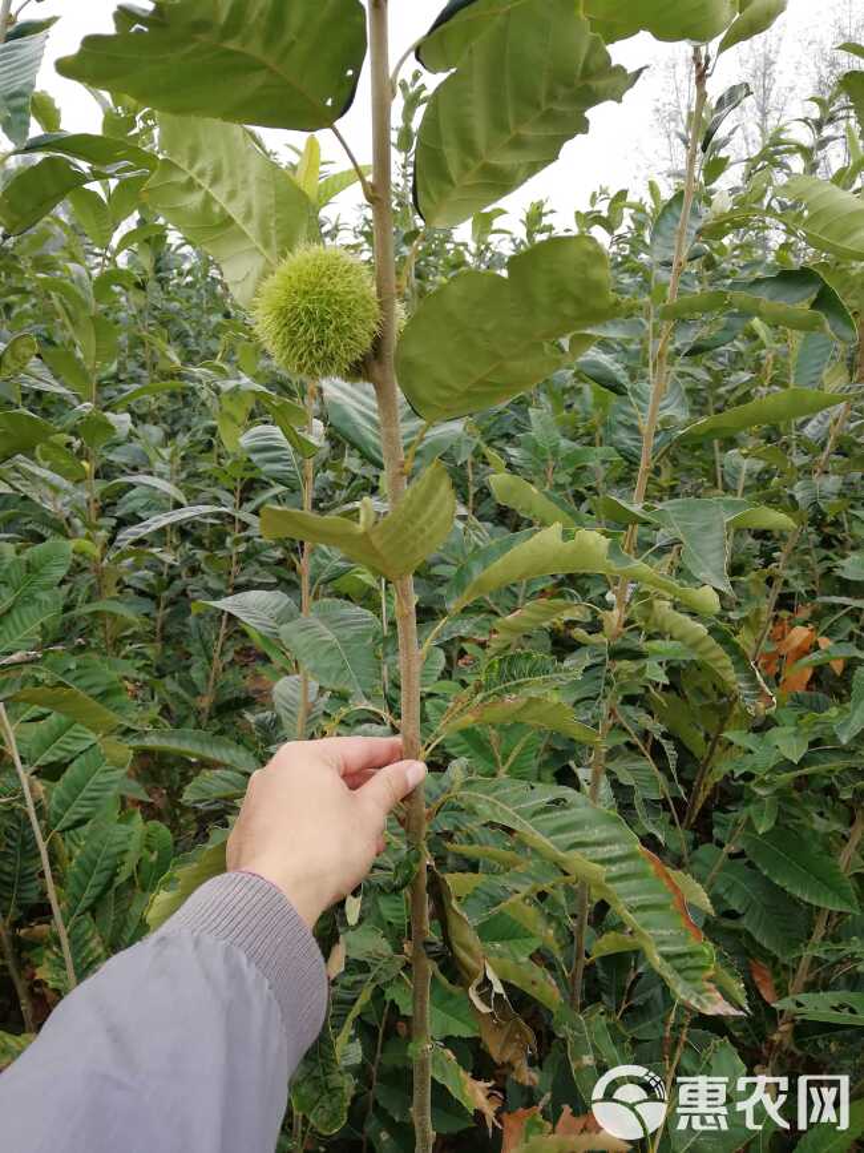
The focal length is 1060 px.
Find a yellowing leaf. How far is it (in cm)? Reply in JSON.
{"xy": [382, 535], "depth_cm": 50.8}
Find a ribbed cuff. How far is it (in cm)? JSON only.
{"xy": [263, 944], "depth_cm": 53.3}
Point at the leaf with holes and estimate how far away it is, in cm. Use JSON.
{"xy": [501, 327], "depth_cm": 50.9}
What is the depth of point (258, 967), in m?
0.527
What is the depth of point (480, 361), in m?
0.527
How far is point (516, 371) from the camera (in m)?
0.533
